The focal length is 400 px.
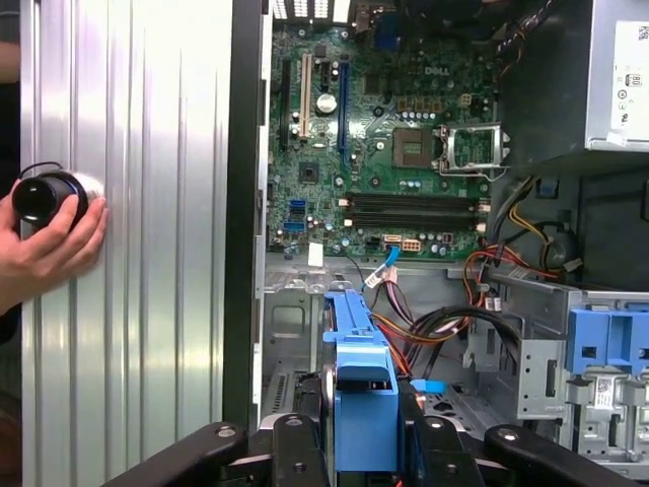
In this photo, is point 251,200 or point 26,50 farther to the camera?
point 26,50

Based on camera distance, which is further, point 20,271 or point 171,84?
point 171,84

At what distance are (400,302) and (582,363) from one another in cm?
17.5

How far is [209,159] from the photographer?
44.1cm

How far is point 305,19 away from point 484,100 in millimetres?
204

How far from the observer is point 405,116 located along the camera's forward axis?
16.53 inches

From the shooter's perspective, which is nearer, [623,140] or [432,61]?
[623,140]

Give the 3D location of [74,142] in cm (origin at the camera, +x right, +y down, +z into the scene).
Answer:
(-27.4, -11.6, 43.5)

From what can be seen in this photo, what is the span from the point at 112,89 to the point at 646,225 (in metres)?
0.54

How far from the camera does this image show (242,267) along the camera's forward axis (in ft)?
0.90

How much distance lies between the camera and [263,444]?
4.26 inches

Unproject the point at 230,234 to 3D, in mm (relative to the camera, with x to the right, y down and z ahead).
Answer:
(-64, -9, 273)

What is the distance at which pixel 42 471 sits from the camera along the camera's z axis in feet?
1.47

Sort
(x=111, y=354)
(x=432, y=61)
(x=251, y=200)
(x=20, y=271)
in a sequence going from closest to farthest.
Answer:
(x=251, y=200)
(x=20, y=271)
(x=432, y=61)
(x=111, y=354)

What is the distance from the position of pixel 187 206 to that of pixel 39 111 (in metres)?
0.19

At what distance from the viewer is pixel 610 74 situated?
0.952ft

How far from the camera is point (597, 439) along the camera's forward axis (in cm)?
30.0

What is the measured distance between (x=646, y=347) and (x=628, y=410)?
0.05 metres

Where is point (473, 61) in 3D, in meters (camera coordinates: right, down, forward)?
(0.158, -0.199, 0.423)

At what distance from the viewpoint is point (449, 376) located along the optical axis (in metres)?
0.45

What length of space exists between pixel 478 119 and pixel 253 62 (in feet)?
0.87

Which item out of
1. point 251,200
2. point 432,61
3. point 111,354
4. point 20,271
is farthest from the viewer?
point 111,354

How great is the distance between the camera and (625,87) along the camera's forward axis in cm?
29.1
